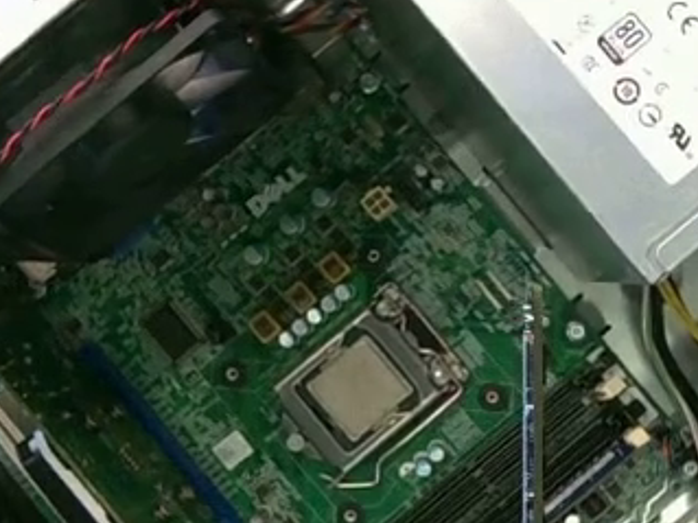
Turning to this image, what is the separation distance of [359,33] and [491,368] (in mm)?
147

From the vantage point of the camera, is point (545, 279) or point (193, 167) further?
point (545, 279)

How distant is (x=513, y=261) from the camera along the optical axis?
0.349 meters

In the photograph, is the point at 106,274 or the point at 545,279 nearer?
the point at 545,279

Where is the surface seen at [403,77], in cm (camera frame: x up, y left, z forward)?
(7.5, -2.3, 35.6)

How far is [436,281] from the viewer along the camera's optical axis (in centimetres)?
35.2

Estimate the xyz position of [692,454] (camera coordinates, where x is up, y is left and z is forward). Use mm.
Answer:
(-77, -137, 332)

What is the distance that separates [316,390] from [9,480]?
0.129 metres

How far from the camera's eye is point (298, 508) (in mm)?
358

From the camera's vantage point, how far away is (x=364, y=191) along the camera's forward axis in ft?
1.171

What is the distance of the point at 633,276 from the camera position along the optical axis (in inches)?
8.59

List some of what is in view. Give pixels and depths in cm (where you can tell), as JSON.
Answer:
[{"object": "processor socket", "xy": [357, 394], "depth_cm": 35.1}, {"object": "stick", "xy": [530, 456]}]

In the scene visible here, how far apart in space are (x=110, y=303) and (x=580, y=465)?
0.201 m

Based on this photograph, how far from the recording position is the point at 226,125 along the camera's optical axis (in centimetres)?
29.2

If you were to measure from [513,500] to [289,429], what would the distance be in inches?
3.69

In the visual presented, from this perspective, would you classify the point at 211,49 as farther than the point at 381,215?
No

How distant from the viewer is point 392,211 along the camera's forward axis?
355mm

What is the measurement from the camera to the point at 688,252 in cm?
20.3
